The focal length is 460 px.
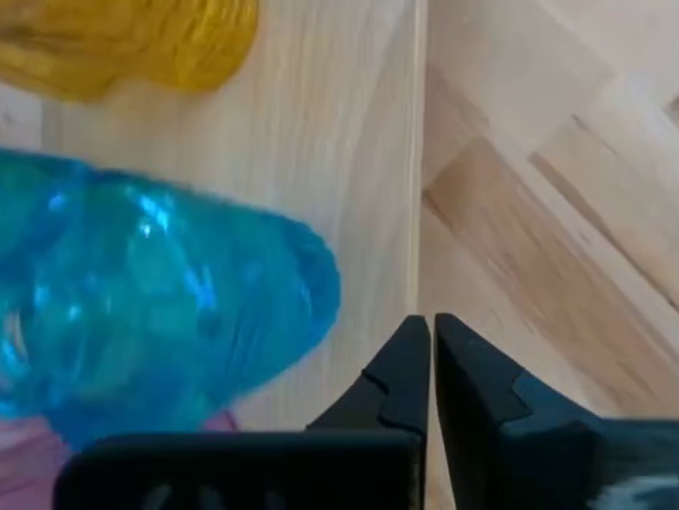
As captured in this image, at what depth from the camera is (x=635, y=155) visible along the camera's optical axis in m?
0.17

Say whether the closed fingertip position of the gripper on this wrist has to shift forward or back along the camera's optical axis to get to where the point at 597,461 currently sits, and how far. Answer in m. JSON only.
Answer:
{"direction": "back", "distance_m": 0.073}

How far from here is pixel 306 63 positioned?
7.01 inches

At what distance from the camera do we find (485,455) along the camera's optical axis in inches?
2.46

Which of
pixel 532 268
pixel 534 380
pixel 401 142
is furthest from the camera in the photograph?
pixel 532 268

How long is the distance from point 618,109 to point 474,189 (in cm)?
6.3

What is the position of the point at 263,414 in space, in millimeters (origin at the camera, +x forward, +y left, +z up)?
(191, 30, -65)

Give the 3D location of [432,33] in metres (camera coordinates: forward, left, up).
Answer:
(0.201, -0.042, 0.099)

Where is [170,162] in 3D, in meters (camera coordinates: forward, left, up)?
(0.209, 0.073, 0.041)

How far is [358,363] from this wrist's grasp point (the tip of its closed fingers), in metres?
0.07

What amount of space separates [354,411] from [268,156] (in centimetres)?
14.2

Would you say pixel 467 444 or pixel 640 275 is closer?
pixel 467 444

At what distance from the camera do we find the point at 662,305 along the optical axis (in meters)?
0.16

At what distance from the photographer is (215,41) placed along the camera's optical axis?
17.3cm

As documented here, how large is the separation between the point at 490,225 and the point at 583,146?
48mm

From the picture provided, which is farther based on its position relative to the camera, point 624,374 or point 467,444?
point 624,374

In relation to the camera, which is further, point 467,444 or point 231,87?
point 231,87

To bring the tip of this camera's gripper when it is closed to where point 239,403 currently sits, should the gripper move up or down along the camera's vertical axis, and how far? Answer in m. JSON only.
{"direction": "down", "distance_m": 0.043}

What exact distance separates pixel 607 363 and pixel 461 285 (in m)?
0.07

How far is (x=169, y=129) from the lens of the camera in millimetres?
209

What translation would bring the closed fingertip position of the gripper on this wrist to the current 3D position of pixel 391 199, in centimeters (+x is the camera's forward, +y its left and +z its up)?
(5.7, 0.3, 3.8)

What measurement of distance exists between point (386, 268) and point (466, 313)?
0.05 m

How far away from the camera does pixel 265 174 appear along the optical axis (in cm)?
18.8

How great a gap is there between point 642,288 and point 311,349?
0.13 m

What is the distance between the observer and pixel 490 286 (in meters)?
0.19

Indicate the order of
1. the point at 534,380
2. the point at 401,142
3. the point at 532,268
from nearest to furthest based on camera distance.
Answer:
the point at 534,380 → the point at 401,142 → the point at 532,268

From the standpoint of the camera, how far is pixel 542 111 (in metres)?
0.18
